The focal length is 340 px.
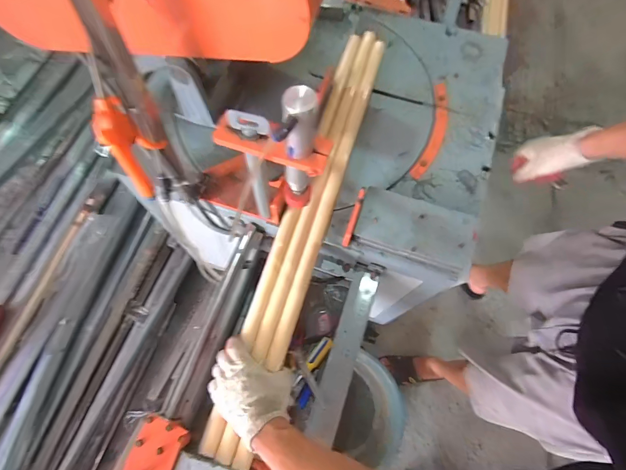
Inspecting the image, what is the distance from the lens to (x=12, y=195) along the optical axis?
1258 millimetres

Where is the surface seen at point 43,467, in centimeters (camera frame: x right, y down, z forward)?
(-87.2, 75.2, 102.2)

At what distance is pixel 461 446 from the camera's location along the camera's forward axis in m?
1.08

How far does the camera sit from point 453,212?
25.42 inches

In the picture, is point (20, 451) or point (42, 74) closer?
point (20, 451)

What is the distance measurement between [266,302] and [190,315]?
2.662 feet

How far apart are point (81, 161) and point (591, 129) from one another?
62.58 inches

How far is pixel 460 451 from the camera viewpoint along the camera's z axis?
1.10 meters

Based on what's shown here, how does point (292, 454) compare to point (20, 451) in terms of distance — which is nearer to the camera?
point (292, 454)

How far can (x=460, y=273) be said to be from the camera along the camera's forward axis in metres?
0.63

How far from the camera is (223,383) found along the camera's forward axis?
1.610 feet

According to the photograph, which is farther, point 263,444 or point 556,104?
point 556,104

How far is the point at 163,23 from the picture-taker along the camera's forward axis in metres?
0.43

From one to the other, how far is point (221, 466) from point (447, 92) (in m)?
0.84

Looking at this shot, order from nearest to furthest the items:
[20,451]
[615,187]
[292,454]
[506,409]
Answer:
[292,454], [506,409], [20,451], [615,187]

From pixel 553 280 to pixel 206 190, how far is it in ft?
2.26

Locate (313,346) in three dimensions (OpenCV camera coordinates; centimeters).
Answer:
(0.0, 22.0, 66.0)

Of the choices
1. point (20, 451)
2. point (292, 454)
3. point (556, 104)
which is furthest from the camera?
point (556, 104)

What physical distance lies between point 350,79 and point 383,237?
0.39 meters

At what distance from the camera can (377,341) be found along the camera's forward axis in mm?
1251

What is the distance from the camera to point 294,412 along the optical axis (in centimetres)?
62.2

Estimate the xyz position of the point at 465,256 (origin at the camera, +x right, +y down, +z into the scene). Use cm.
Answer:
(26.4, 3.9, 60.9)

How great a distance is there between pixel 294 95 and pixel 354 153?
357 mm
